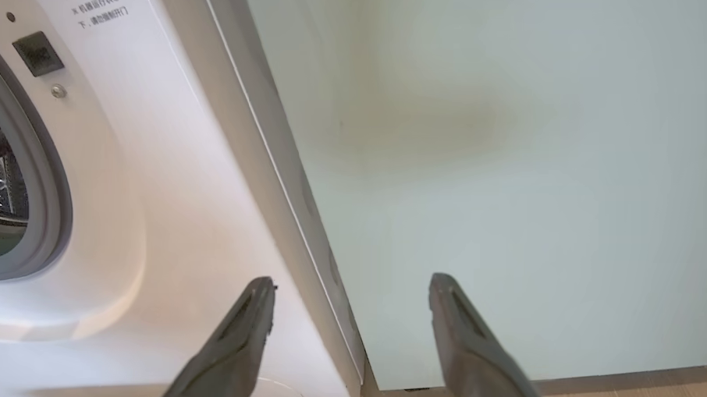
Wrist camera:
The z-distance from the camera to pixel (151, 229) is 284 millimeters.
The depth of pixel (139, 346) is 389 millimeters.
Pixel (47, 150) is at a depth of 273 millimeters.
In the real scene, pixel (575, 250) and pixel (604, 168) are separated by 73 millimeters, point to point.
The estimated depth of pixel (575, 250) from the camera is 288 millimeters.
